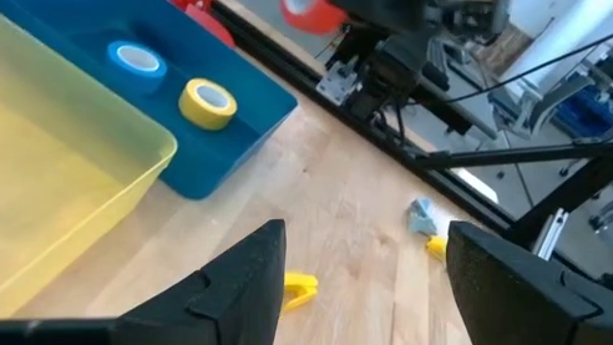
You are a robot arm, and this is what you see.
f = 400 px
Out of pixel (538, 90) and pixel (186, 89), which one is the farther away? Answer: Pixel (538, 90)
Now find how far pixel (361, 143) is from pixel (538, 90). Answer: 372.0 cm
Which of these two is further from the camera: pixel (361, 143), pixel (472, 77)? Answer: Pixel (472, 77)
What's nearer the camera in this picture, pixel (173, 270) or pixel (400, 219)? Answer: Pixel (173, 270)
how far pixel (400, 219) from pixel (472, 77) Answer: 82.9 cm
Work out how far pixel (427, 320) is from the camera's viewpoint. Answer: 43.9 cm
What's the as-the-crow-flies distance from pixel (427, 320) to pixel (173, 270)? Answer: 27.8 cm
